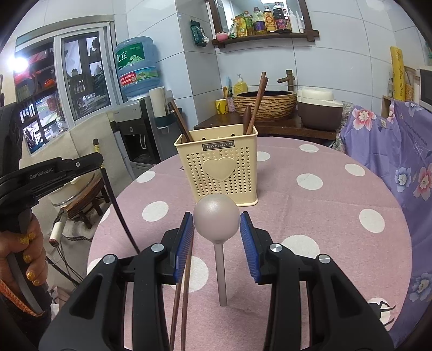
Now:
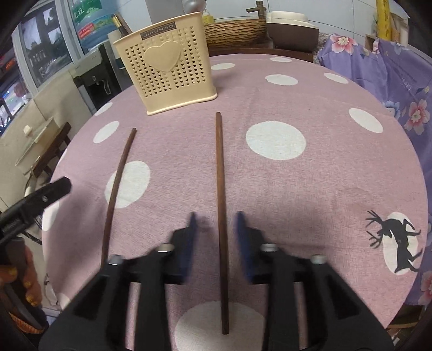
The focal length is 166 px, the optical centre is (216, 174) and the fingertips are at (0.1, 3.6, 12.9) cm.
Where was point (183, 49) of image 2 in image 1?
[237, 165]
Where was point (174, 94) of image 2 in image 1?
[223, 198]
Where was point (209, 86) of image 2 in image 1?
[253, 195]
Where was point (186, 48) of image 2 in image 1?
[240, 164]
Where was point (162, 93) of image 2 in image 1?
[213, 195]
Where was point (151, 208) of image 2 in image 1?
[211, 297]
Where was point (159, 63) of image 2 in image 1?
[215, 173]
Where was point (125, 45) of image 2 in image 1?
[186, 150]
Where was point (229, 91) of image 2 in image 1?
[267, 196]
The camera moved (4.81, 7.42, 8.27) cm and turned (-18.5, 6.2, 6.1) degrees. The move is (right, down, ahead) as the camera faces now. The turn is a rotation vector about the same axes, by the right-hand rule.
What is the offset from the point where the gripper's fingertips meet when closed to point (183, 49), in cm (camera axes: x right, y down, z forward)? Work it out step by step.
Match in image 1: (237, 165)
Lens distortion: too large to triangulate
Depth by eye ≈ 18.8 cm
Right of the camera ≈ -4.9 cm
Down from the camera ≈ -18.3 cm
From the fingertips = (right, down, depth) − fingertips = (-4.9, -18.3, 18.8) − (0.1, 3.6, 12.9) = (-5.0, -21.9, 5.9) cm
Between the fingers? no
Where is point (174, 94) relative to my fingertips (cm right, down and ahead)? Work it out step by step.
Match in image 1: (223, 198)
Lens distortion: too large to triangulate
Depth by eye ≈ 25.1 cm
Right of the camera ≈ -7.1 cm
Down from the camera ≈ -13.4 cm
From the fingertips = (right, down, depth) − fingertips = (-7.1, -13.4, 25.1) − (0.1, 3.6, 12.9) = (-7.2, -17.0, 12.2) cm
Between the fingers? no
